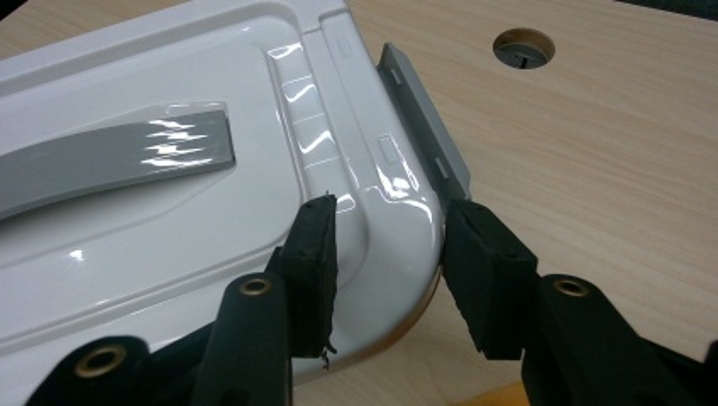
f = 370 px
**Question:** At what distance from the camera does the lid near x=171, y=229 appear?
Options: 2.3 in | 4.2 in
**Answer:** 4.2 in

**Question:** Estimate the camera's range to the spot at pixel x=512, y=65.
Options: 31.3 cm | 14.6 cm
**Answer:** 31.3 cm

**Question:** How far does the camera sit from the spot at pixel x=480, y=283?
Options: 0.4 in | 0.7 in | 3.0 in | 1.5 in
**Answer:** 3.0 in

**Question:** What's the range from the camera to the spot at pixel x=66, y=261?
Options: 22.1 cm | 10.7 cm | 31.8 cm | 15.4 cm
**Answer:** 10.7 cm

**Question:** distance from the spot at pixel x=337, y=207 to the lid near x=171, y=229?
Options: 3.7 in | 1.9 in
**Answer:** 1.9 in

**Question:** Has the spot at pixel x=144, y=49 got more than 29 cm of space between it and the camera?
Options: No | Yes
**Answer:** No

